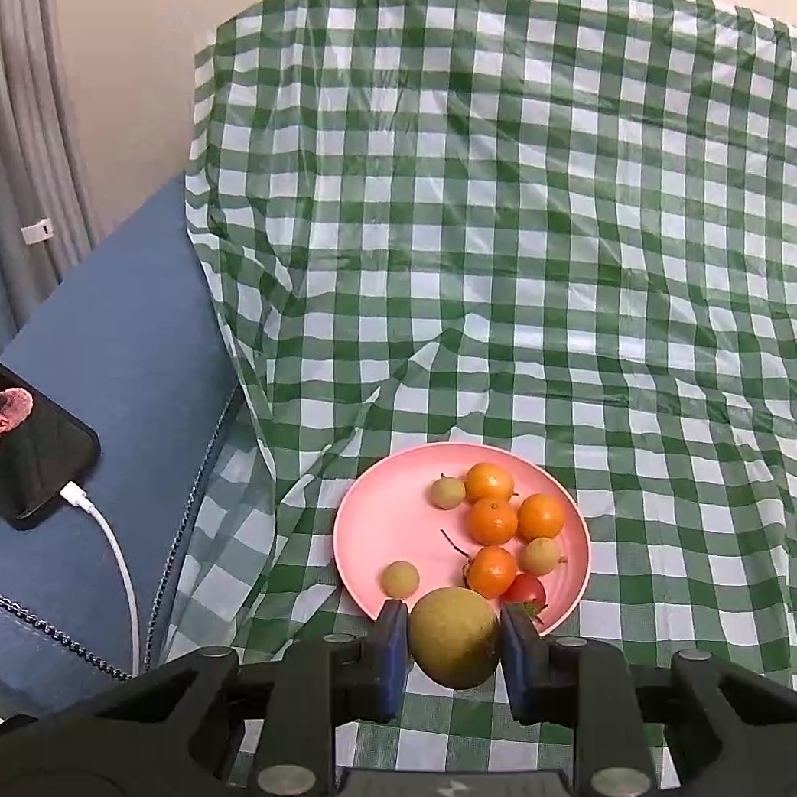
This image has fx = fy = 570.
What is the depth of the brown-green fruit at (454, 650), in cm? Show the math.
True size: about 2.4 cm
Edges: (454, 587), (454, 689)
Apparent size = 689 - 587 = 102 px
Distance from the camera = focal length * true size / apparent size = 570 * 2.4 / 102 = 13.4 cm
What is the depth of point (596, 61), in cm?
54.6
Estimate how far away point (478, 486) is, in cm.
46.2
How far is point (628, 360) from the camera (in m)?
0.62
